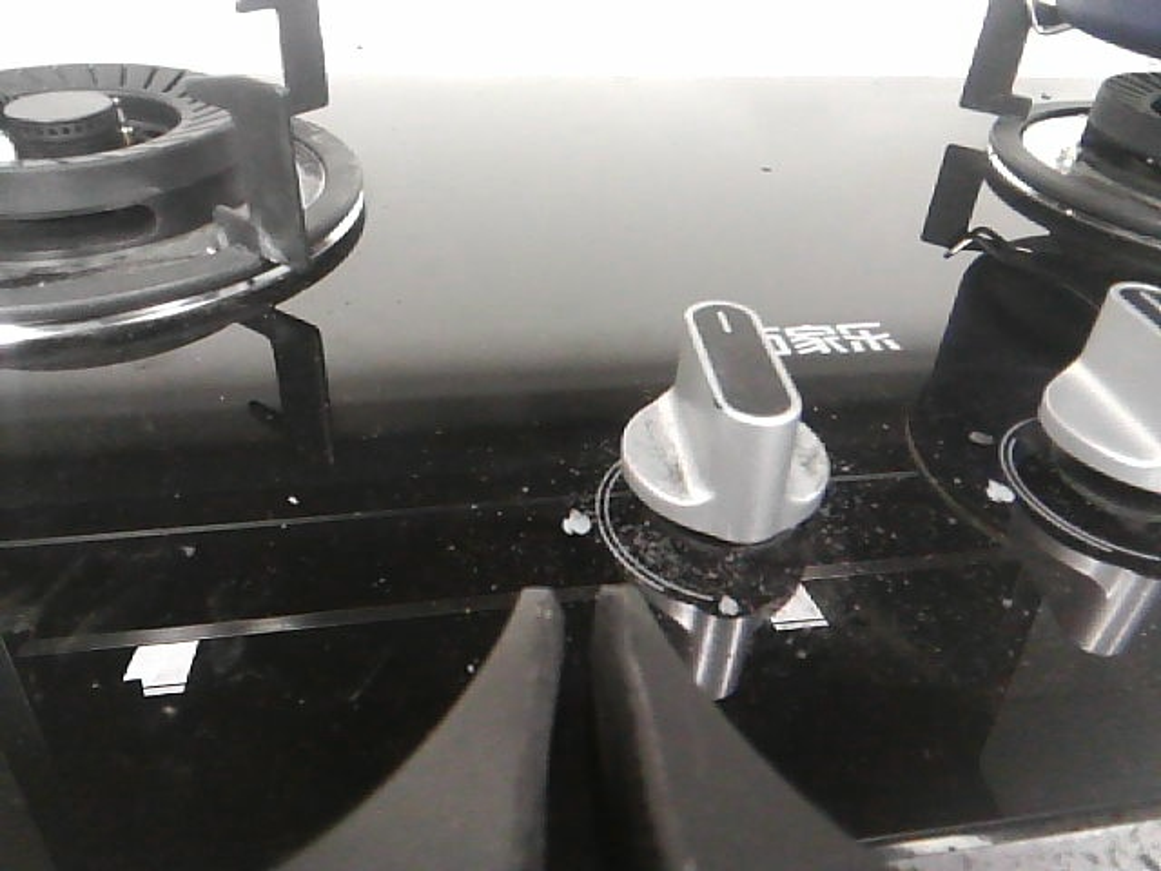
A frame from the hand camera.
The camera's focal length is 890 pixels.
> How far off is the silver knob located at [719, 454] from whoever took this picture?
Roughly 0.171 meters
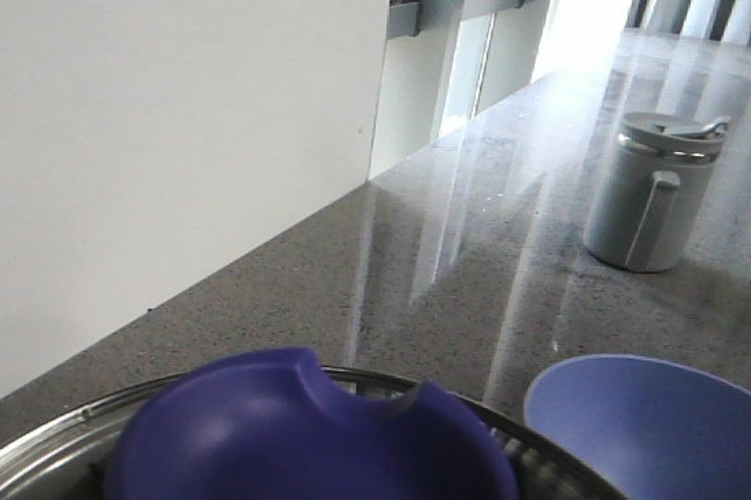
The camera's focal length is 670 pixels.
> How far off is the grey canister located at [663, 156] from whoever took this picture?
Roughly 0.555 meters
